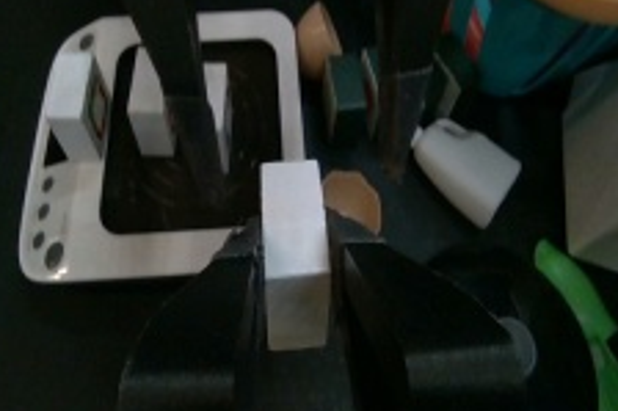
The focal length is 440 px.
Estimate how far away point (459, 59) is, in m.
0.305
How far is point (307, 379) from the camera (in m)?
0.259
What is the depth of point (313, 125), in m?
0.322
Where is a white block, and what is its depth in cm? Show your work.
Location: (78, 97)
Edges: (45, 107), (108, 107)
Size in pixels = 108 − 45 = 63 px
Real size ≈ 4.1 cm
Depth = focal length × real size / size in pixels = 440 × 4.1 / 63 = 28.6 cm
